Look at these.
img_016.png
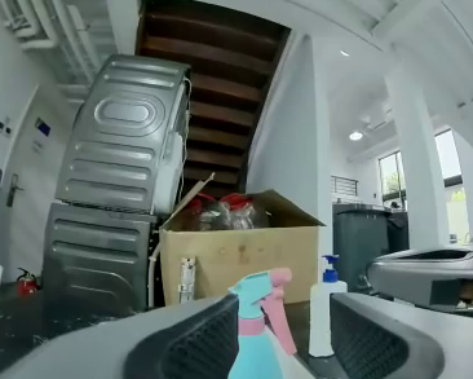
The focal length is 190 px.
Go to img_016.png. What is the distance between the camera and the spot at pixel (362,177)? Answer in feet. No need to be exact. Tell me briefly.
Depth: 22 feet.
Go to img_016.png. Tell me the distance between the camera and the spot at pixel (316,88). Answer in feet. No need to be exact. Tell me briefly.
About 4 feet.
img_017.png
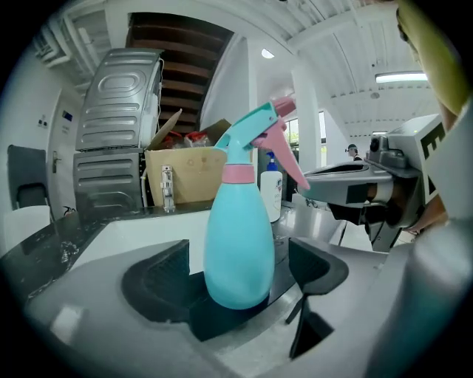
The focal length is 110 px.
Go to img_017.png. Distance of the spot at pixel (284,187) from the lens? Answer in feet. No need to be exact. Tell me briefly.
Approximately 4 feet.
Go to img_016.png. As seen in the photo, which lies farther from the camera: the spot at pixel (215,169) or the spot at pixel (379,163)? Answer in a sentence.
The spot at pixel (379,163) is farther.
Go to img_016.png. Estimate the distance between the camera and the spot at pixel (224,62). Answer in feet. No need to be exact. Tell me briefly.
About 5 feet.
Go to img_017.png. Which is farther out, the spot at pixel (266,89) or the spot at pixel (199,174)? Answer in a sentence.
The spot at pixel (266,89) lies farther out.
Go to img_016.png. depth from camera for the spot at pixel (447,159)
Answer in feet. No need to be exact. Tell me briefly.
Estimated at 13 feet.
